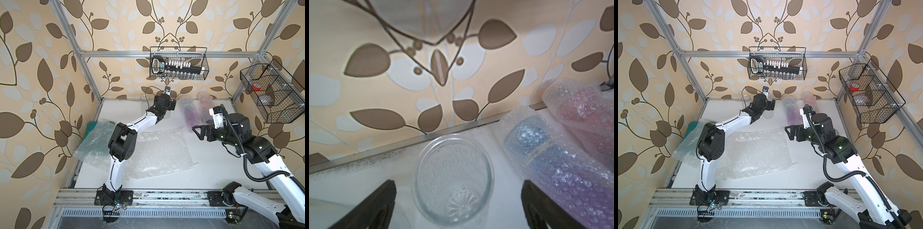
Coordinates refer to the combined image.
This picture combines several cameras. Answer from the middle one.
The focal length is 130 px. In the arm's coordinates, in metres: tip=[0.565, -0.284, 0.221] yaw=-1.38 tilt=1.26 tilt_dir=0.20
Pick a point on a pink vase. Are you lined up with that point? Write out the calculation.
Pink vase: pixel (593, 111)
Spot straight below the gripper: (463, 225)
Offset right in the picture: about 0.281 m
Offset up in the picture: about 0.161 m
Picture right, in the arm's axes = (cos(yaw), sin(yaw)) = (cos(-1.38), sin(-1.38)) = (0.190, -0.982)
Picture up, in the arm's axes = (-sin(yaw), cos(yaw)) = (0.982, 0.190)
Move = offset right * picture right + offset up * picture up = 0.281 * (0.190, -0.982) + 0.161 * (0.982, 0.190) = (0.211, -0.245) m
Target = tip + move = (0.565, -0.284) + (0.211, -0.245) = (0.776, -0.529) m
Distance to move = sqrt(0.211^2 + (-0.245)^2) = 0.323 m
Lined up (within 0.02 m)? 0.323 >= 0.02, so no
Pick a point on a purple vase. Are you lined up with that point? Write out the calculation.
Purple vase: pixel (563, 168)
Spot straight below the gripper: (463, 225)
Offset right in the picture: about 0.154 m
Offset up in the picture: about 0.051 m
Picture right, in the arm's axes = (cos(yaw), sin(yaw)) = (cos(-1.38), sin(-1.38)) = (0.190, -0.982)
Picture up, in the arm's axes = (-sin(yaw), cos(yaw)) = (0.982, 0.190)
Move = offset right * picture right + offset up * picture up = 0.154 * (0.190, -0.982) + 0.051 * (0.982, 0.190) = (0.079, -0.142) m
Target = tip + move = (0.565, -0.284) + (0.079, -0.142) = (0.644, -0.426) m
Distance to move = sqrt(0.079^2 + (-0.142)^2) = 0.162 m
Lined up (within 0.02 m)? 0.162 >= 0.02, so no
